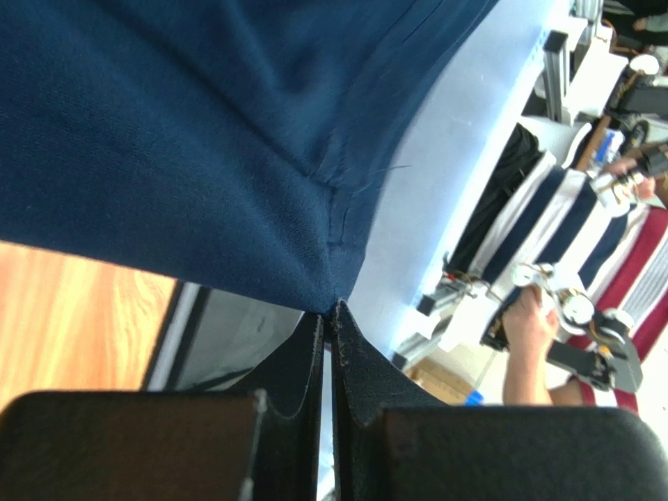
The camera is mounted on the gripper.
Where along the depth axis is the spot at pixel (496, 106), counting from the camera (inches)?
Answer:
Estimated at 23.1 in.
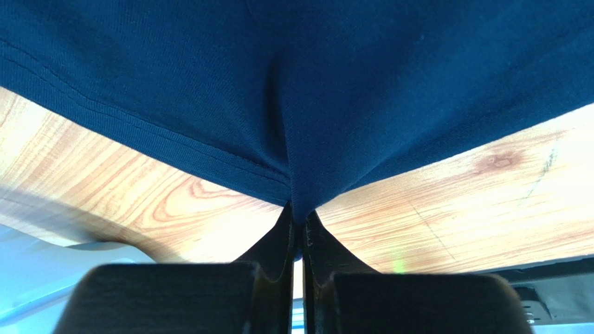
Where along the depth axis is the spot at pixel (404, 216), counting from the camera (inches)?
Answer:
Estimated at 6.0 in.
